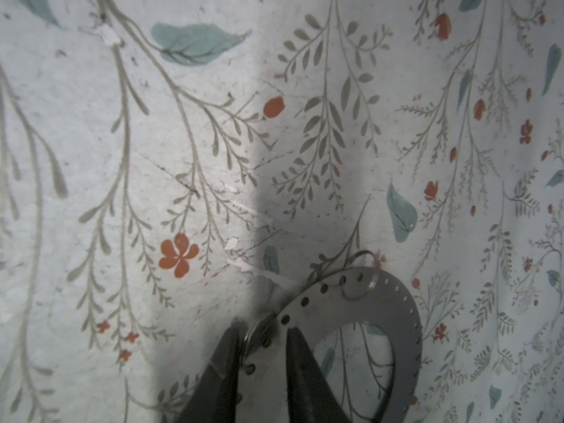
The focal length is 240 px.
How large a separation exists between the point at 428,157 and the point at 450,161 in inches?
0.77

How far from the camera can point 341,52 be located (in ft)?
0.325

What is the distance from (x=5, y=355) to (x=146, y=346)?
3.8cm

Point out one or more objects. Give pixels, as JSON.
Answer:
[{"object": "keyring", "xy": [377, 304]}]

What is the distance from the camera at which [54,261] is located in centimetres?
6.7

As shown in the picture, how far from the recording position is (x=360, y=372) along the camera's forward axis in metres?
0.142

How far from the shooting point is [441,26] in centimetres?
12.2

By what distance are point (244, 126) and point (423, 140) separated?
3.93 inches

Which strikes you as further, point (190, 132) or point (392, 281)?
point (392, 281)

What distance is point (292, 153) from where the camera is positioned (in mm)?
97

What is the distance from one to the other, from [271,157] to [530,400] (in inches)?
15.27

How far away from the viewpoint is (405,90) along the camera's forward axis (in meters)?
0.119

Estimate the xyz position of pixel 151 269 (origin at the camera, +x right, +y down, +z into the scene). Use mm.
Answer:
(-46, 19, 80)

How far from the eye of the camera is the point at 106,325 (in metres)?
0.076

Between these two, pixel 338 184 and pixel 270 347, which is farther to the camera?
pixel 338 184

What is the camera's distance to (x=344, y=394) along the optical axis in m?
0.139

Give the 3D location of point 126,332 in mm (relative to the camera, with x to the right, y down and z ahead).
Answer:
(-55, 39, 80)

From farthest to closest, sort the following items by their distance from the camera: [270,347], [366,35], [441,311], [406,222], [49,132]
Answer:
[441,311] → [406,222] → [366,35] → [270,347] → [49,132]
